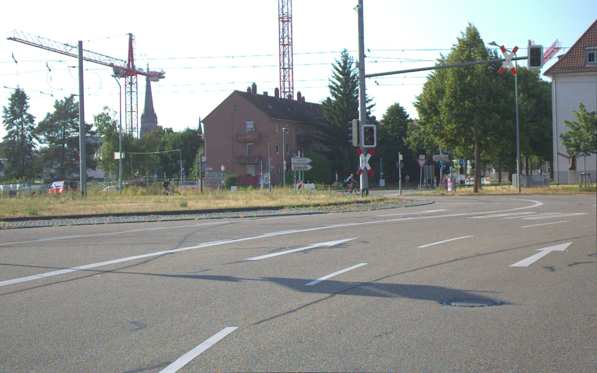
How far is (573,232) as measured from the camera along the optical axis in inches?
909

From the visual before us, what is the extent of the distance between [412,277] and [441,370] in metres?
6.79

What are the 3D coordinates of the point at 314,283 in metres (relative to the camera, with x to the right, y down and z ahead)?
(0.24, 1.33, 14.10)

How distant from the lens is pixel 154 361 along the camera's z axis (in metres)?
8.44

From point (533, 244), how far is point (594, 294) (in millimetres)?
7181

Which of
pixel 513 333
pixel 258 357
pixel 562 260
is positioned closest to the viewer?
pixel 258 357

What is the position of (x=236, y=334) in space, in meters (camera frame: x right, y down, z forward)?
(-0.56, 1.39, 9.81)

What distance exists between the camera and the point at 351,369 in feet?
26.6

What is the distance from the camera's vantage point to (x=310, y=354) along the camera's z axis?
342 inches

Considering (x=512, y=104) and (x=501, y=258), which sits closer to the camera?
(x=501, y=258)

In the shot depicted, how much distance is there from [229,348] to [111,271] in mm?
7234

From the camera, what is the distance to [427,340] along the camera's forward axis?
9.44 m

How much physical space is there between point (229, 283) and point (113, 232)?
1116 centimetres

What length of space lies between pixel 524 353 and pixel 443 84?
69.0 meters

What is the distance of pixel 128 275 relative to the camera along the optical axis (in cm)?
1542

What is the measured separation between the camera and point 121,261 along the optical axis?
17592 millimetres

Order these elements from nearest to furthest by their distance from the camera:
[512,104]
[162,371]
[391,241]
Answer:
[162,371] → [391,241] → [512,104]

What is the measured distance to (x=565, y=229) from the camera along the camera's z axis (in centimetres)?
2411

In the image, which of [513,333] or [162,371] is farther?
[513,333]

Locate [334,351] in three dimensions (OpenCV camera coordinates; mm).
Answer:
(313, 1396, 8887)

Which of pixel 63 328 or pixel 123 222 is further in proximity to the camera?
pixel 123 222

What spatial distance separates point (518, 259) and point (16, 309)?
8.72m

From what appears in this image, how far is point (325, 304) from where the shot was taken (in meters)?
12.0
